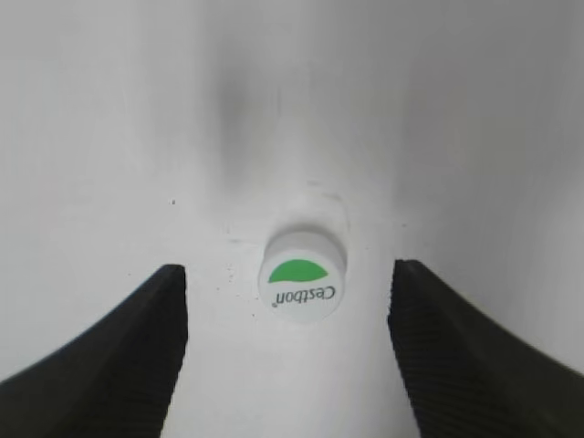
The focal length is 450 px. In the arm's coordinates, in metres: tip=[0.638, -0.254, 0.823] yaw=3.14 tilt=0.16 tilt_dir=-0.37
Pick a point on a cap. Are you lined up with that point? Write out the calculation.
Cap: pixel (301, 282)
Spot straight below the gripper: (303, 239)
Offset right in the picture ~ 0.000 m
Offset up in the picture ~ -0.015 m
Picture right, in the arm's axes = (cos(yaw), sin(yaw)) = (cos(3.14), sin(3.14)) = (-1.000, 0.002)
Picture up, in the arm's axes = (-sin(yaw), cos(yaw)) = (-0.002, -1.000)
Move = offset right * picture right + offset up * picture up = 0.000 * (-1.000, 0.002) + (-0.015) * (-0.002, -1.000) = (0.000, 0.015) m
New position = tip + move = (0.638, -0.254) + (0.000, 0.015) = (0.638, -0.239) m
Distance to move = sqrt(0.000**2 + 0.015**2) = 0.015 m
Lined up (within 0.02 m)? 0.015 < 0.02, so yes
